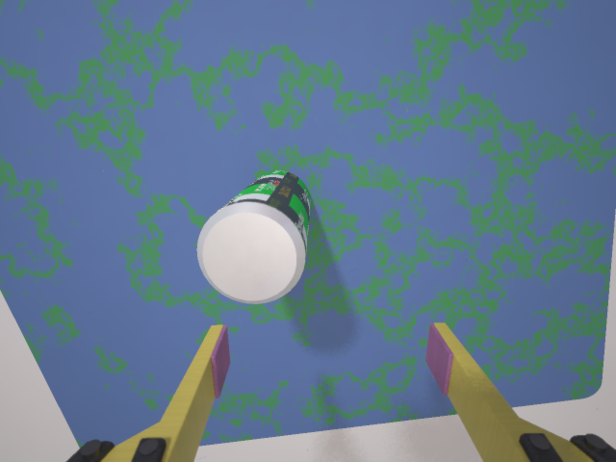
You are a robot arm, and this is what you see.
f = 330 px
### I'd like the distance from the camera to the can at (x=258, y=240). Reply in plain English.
From the viewpoint of this photo, the can at (x=258, y=240) is 6.1 in away.

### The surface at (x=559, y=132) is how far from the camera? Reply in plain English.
From where the picture was taken, the surface at (x=559, y=132) is about 10.4 in away.

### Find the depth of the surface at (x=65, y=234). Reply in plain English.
The surface at (x=65, y=234) lies at roughly 11.8 in from the camera.

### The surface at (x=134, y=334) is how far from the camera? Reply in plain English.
The z-distance from the camera to the surface at (x=134, y=334) is 13.0 in.

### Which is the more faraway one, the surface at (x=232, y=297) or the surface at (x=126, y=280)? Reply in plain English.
Between the surface at (x=232, y=297) and the surface at (x=126, y=280), the greater distance from the camera belongs to the surface at (x=126, y=280).

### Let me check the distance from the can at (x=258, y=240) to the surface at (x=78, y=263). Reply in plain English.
A straight line from the can at (x=258, y=240) to the surface at (x=78, y=263) would be 9.7 in long.

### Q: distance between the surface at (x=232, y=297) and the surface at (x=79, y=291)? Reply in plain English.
The estimated distance from the surface at (x=79, y=291) to the surface at (x=232, y=297) is 9.3 in.

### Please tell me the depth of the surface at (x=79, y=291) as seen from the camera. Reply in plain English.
The surface at (x=79, y=291) has a depth from the camera of 12.5 in.

